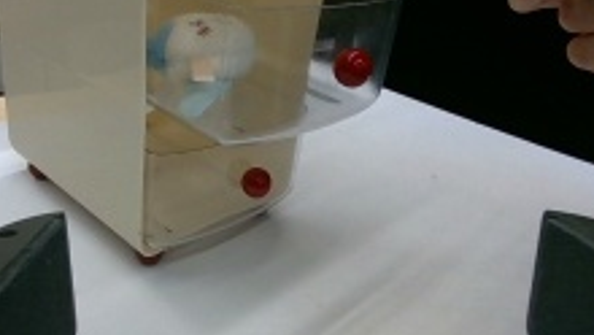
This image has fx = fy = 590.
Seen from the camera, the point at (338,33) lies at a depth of 26.7 cm.
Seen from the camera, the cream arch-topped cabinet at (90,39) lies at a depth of 29.9 cm.
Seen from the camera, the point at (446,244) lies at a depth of 41.4 cm.
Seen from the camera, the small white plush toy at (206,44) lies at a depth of 25.4 cm.
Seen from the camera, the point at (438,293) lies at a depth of 36.2 cm.
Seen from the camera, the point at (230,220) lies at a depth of 36.5 cm.
